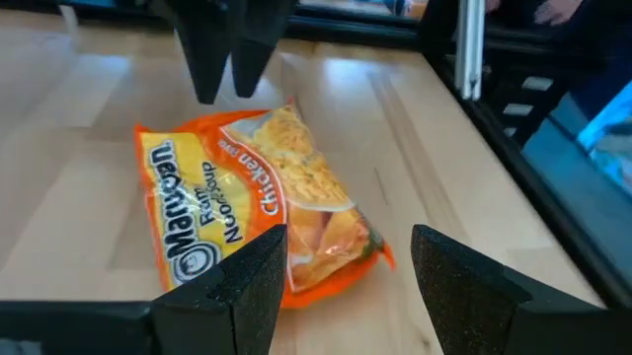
Seen from the camera, pixel (266, 293) lies at a depth of 7.9 centimeters.
Seen from the camera, the packet at (257, 207) lies at a depth of 17.1 centimeters.
Seen from the camera, pixel (543, 134) lies at a depth of 201.0 centimeters.
Seen from the camera, pixel (283, 202) lies at a depth of 17.0 centimeters.
Seen from the camera, pixel (594, 19) lies at a depth of 44.5 centimeters.
Seen from the camera, pixel (19, 277) lies at a depth of 15.3 centimeters.
From the viewpoint of this photo, pixel (250, 223) is 16.5 centimeters away.
The distance between the camera and pixel (398, 20) comes out to 43.7 centimeters.
